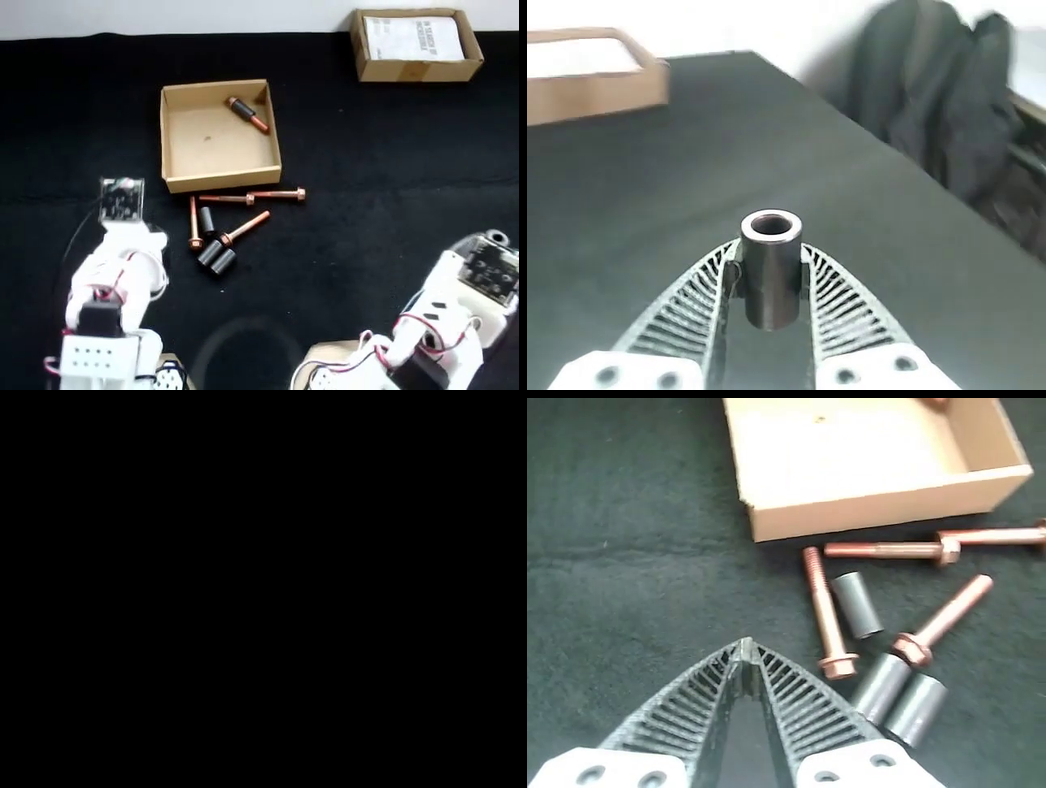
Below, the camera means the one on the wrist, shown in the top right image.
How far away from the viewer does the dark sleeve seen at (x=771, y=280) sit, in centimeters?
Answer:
11.7 centimeters
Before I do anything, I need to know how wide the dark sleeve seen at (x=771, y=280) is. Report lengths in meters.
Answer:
0.020 meters
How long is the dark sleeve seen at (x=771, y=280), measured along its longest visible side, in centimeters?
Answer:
4.2 centimeters
